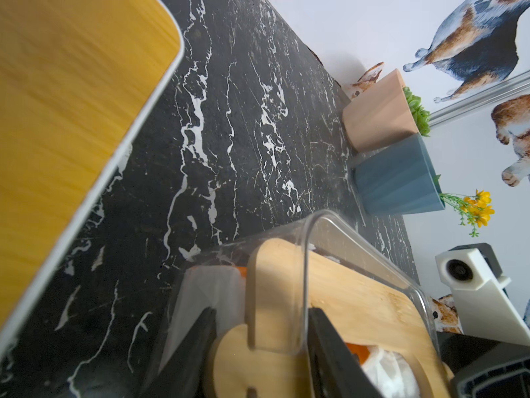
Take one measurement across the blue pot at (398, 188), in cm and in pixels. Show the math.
Physical size ≈ 11.7 cm
Edges: (385, 149), (407, 213)
Apparent size = sqrt((407 - 385)^2 + (213 - 149)^2) = 68 px
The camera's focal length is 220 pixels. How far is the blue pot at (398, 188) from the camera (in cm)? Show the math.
Depth = focal length * physical size / apparent size = 220 * 11.7 / 68 = 37.9 cm
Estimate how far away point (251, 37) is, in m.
0.301
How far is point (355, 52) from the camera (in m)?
0.506
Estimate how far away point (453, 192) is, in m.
0.654
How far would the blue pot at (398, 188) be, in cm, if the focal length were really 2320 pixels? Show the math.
Depth = focal length * physical size / apparent size = 2320 * 11.7 / 68 = 399.2 cm
